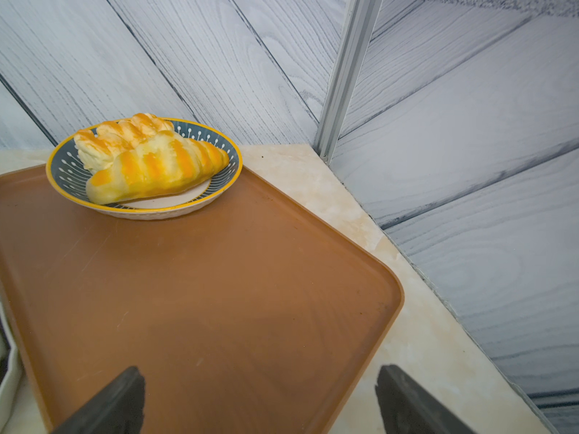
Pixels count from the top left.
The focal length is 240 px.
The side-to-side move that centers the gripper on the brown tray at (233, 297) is 2.7 centimeters to the left.
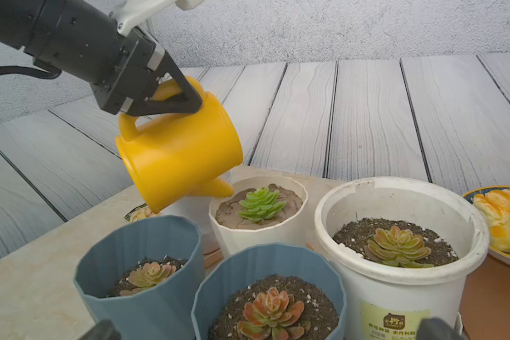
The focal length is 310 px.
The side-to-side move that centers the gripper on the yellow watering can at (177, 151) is 10.2 centimeters to the left.
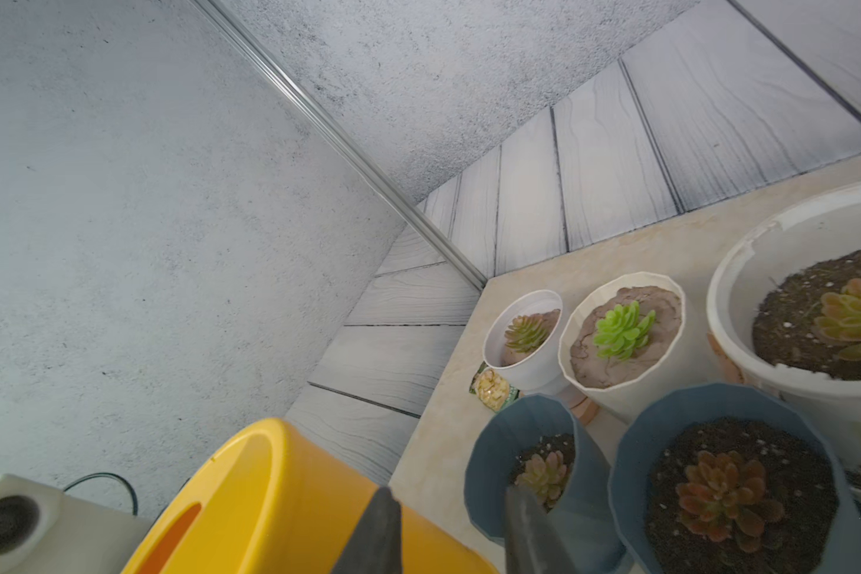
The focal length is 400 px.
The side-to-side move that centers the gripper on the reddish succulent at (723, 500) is 17.6 centimeters to the right.
